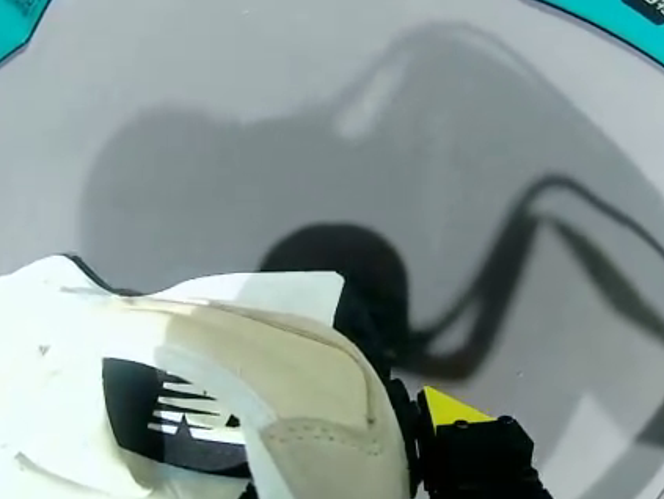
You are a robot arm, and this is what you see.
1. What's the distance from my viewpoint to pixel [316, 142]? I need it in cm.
15.5 centimeters
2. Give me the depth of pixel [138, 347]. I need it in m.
0.077 meters
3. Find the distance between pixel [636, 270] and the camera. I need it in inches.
6.2 inches
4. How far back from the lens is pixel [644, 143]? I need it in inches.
6.3 inches
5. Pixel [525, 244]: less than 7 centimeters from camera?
No
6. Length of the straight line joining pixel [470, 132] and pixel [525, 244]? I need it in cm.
6.7 centimeters
